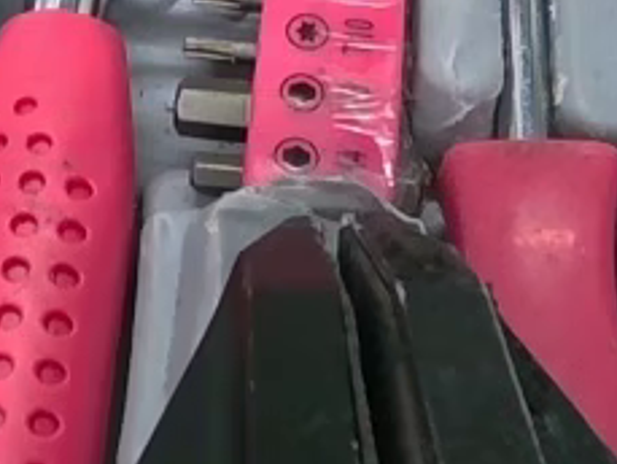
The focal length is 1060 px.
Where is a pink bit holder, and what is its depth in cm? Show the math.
Pixel: (321, 12)
Opposite edges: (258, 12), (409, 27)
Size in the image = √((409 - 258)² + (27 - 12)²) = 152 px
Real size ≈ 1.6 cm
Distance from the camera = focal length · real size / size in the image = 1060 · 1.6 / 152 = 11.2 cm
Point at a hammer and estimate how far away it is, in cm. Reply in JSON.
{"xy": [39, 308], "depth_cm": 9.8}
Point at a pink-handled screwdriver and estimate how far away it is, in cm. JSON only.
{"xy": [537, 227], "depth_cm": 10.1}
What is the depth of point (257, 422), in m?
0.07
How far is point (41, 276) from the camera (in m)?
0.10
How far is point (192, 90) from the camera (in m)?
0.12
